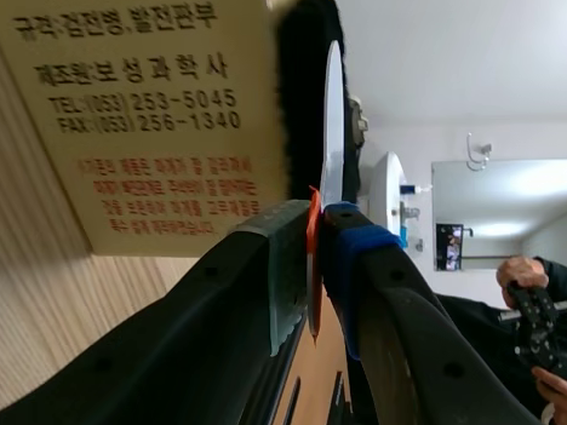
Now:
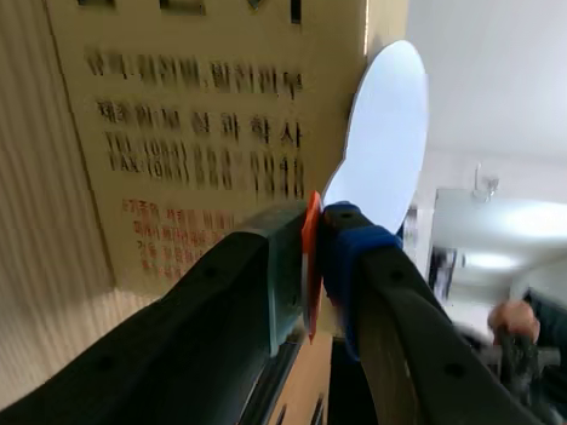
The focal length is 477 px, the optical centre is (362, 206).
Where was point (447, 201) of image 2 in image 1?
[444, 175]
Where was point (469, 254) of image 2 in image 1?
[475, 225]
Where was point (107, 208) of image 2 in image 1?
[67, 174]
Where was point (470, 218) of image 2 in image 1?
[470, 188]
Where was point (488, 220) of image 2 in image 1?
[488, 188]
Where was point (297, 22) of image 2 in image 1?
out of view
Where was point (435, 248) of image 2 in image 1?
[439, 225]
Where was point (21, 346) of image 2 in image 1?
[3, 305]
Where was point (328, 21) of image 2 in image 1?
out of view
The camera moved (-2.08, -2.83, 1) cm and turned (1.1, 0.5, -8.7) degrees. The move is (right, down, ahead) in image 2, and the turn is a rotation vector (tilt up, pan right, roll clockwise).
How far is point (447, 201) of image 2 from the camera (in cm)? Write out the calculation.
Match in image 1: (444, 175)
Lens distortion: small
Without the rotation = (444, 175) rotated by (-1.1, -0.5, 8.7) degrees = (443, 197)
Parallax in x = 443 - 447 = -4 px, too small to triangulate
Depth ~ 257.7 cm
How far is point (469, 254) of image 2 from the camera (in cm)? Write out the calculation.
Match in image 1: (475, 225)
Lens distortion: small
Without the rotation = (475, 225) rotated by (-1.1, -0.5, 8.7) degrees = (466, 251)
Parallax in x = 466 - 469 = -3 px, too small to triangulate
Depth ~ 284.3 cm
